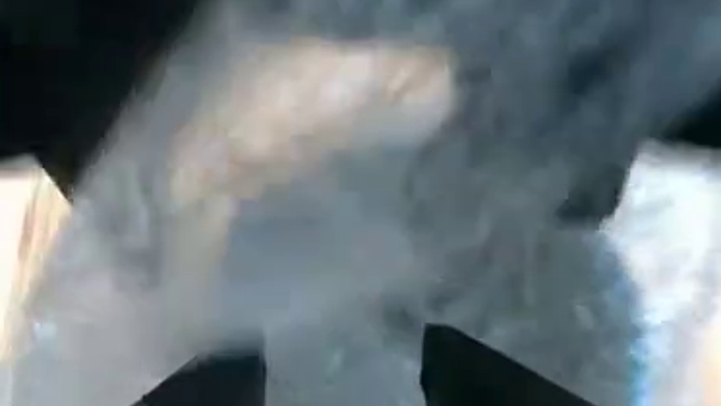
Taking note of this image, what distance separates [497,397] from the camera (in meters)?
0.078

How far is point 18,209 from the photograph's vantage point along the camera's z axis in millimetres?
272

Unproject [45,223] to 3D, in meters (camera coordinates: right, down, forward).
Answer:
(-0.142, 0.009, 0.269)

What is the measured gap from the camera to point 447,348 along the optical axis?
0.096m

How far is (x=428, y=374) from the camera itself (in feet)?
0.334

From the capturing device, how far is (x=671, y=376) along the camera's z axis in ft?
0.758

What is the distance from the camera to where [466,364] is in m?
0.089

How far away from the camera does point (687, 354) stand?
23.7cm

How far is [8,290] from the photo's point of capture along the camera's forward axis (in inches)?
9.81

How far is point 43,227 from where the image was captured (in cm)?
26.7
